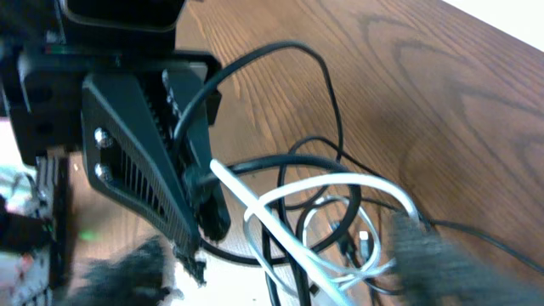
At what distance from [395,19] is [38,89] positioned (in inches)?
18.93

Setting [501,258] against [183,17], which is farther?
[183,17]

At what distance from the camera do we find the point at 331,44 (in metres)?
0.462

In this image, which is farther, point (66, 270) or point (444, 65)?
point (66, 270)

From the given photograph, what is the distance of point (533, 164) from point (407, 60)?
0.646 ft

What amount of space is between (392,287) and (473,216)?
0.275 m

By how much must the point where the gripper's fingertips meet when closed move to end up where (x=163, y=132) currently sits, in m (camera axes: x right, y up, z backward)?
(-0.046, 0.043, -0.026)

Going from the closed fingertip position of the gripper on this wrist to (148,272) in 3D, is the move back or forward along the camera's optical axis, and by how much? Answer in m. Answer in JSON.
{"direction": "back", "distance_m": 0.019}

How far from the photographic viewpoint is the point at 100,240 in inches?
17.56

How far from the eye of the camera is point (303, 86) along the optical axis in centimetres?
44.2

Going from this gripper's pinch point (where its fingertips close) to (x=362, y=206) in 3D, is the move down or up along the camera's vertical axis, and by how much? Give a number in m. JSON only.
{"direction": "down", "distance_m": 0.030}

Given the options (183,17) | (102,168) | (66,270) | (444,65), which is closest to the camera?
(102,168)

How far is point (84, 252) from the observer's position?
44.6 cm

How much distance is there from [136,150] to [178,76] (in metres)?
0.044

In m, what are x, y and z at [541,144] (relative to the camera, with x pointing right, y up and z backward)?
(0.287, 0.008, -0.288)

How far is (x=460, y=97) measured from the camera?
13.47 inches

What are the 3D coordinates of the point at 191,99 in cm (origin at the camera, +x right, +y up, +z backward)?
(-3.6, 2.5, -12.9)

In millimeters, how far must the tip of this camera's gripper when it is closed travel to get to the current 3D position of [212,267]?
295

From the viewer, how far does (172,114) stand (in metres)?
0.126

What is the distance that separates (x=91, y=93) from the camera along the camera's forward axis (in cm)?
10.9

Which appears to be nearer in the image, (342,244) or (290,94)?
(342,244)

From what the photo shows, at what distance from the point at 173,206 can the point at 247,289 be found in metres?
0.265

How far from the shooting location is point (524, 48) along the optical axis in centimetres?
34.2

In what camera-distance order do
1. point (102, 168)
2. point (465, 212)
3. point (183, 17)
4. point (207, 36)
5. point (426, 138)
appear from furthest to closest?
point (183, 17)
point (207, 36)
point (426, 138)
point (465, 212)
point (102, 168)

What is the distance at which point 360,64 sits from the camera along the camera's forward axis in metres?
0.422

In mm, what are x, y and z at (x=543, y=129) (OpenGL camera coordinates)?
(295, 24, -294)

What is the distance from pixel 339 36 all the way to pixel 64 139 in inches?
17.34
